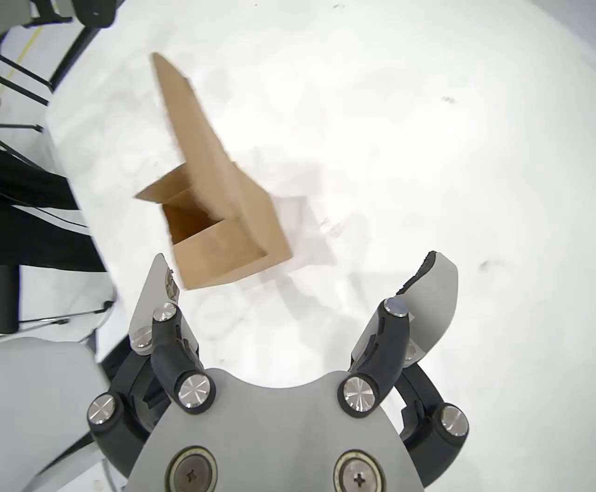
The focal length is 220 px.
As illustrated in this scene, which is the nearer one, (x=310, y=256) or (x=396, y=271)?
(x=396, y=271)

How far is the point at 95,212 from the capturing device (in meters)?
0.348

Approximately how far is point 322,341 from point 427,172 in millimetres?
193

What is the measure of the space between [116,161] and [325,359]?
40.2 centimetres

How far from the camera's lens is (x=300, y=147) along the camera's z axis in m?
0.248

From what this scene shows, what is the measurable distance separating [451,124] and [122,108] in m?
0.459

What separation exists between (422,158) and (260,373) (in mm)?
273

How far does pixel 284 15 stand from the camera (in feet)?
0.888

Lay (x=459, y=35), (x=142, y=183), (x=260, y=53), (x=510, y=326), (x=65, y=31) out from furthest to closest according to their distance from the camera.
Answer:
(x=65, y=31) > (x=142, y=183) > (x=260, y=53) > (x=459, y=35) > (x=510, y=326)

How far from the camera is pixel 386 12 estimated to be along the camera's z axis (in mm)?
229

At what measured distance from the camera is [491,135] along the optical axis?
7.40 inches

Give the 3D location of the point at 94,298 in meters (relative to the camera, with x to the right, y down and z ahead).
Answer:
(-1.020, 0.313, 1.212)

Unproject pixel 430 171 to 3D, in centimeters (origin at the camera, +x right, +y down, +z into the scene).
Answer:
(14.0, -6.6, 20.3)

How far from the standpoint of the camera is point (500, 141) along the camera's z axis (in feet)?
0.608

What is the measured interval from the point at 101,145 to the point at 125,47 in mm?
185

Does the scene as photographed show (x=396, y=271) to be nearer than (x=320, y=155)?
Yes

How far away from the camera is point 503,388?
0.168 metres

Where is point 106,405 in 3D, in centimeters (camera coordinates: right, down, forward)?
(-5.5, 5.1, 6.8)

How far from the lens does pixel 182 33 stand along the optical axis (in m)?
0.327

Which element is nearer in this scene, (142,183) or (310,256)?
(310,256)

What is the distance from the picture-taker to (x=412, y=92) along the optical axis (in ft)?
0.702

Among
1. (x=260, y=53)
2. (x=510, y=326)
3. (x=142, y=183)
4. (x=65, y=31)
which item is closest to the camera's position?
(x=510, y=326)

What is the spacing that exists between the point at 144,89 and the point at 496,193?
47.7cm
